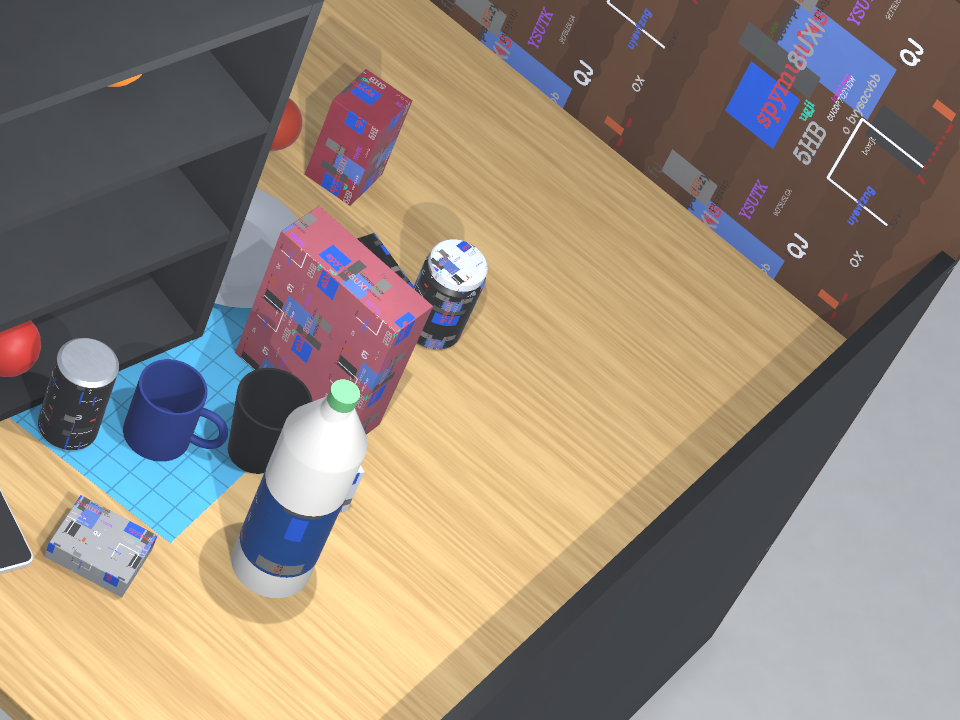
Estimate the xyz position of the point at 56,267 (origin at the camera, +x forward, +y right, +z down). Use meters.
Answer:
(3.065, -0.442, -0.097)

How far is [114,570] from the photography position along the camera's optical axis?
3054 mm

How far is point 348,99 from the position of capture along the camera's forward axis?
3422 millimetres

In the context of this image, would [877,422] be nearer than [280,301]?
No

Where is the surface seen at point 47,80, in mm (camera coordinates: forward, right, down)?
(2736, -403, -261)

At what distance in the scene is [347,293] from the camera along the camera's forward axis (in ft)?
10.278

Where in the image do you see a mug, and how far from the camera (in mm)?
(169, 412), 3127 mm

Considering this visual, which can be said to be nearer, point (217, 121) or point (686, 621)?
point (217, 121)

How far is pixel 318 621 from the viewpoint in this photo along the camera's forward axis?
10.251ft

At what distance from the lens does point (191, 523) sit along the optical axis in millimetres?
3154

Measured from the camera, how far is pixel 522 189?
3.609 meters

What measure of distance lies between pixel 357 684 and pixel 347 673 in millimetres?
16

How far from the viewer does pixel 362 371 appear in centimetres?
318.2

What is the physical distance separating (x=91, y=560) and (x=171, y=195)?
41.1cm

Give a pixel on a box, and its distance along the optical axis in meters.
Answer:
(358, 137), 3.429 meters

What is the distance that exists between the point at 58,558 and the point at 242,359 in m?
0.366

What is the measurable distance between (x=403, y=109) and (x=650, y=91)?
0.346 meters

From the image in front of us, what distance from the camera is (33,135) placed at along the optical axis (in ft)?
9.606

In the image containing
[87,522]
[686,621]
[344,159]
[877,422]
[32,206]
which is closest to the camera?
[32,206]
